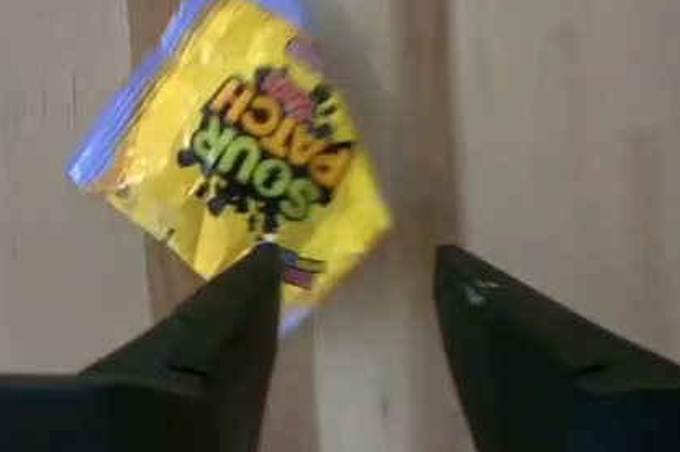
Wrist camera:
[request] Looking at this frame, how far are the fingertips from the yellow packet at [238, 184]?
1: 0.004 metres
2: 0.040 metres
3: 0.018 metres
4: 0.008 metres
[reply] 2
